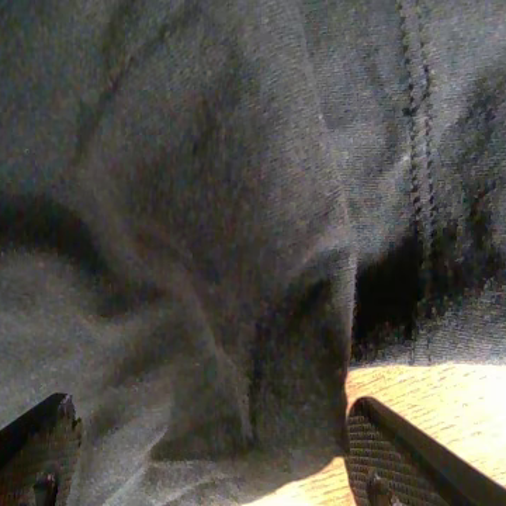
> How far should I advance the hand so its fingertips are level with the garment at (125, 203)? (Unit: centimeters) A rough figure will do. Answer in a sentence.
Along the gripper's pointing direction, the garment at (125, 203) lies ahead of the fingertips by 3 centimeters.
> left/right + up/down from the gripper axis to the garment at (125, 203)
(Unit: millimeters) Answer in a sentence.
The in-plane displacement from the gripper axis to the garment at (125, 203) amounts to 20 millimeters to the left and 36 millimeters up.
